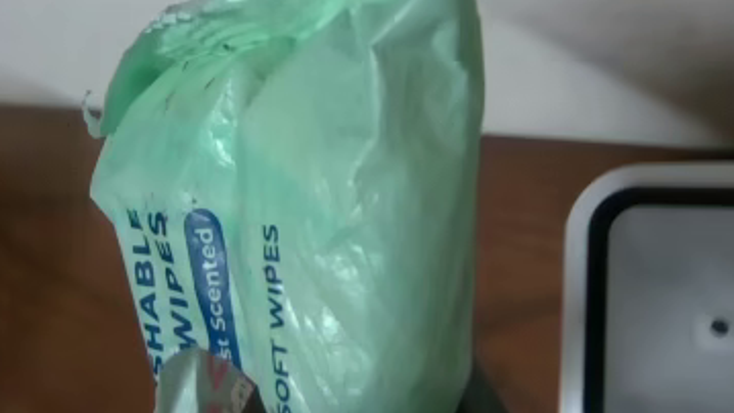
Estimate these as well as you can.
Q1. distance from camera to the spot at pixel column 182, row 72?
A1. Approx. 0.091 metres

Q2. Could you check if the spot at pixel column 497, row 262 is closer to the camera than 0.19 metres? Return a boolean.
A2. False

